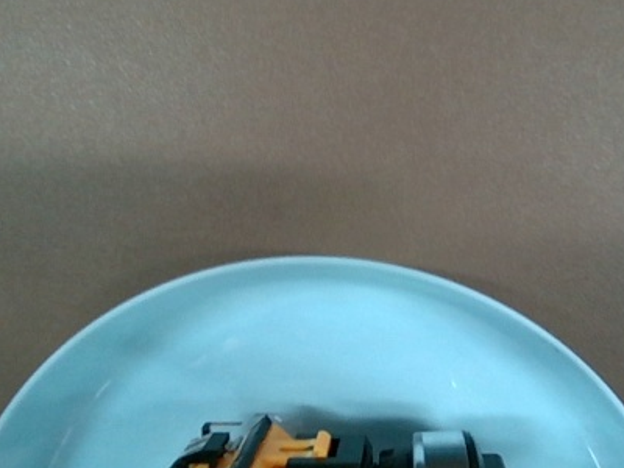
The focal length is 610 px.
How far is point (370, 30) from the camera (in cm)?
14.8
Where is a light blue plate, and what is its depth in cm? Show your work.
Pixel: (343, 342)
Edge pixels: (1, 420), (623, 407)
Apparent size = √((623 − 1)² + (420 − 407)²) = 622 px
True size ≈ 14.8 cm
Depth = focal length × true size / apparent size = 610 × 14.8 / 622 = 14.5 cm
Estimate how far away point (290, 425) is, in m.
0.159
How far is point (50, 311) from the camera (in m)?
0.160
